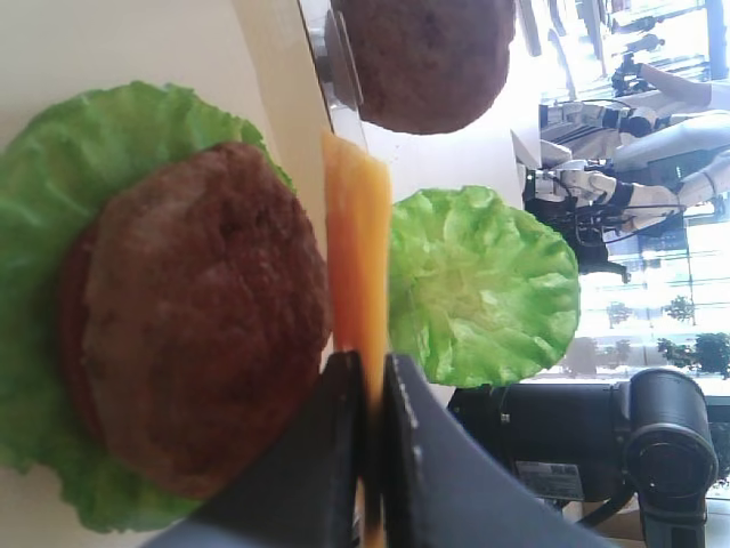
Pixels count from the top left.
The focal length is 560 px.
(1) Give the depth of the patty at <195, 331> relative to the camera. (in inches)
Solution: About 5.1 inches
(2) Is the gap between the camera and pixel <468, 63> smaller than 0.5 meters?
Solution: Yep
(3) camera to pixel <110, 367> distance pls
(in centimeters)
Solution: About 11.4 centimeters
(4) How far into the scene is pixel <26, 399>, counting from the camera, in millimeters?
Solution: About 116 millimeters
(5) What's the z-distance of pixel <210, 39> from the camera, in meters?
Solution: About 0.204 meters
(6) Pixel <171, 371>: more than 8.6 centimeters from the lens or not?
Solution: Yep
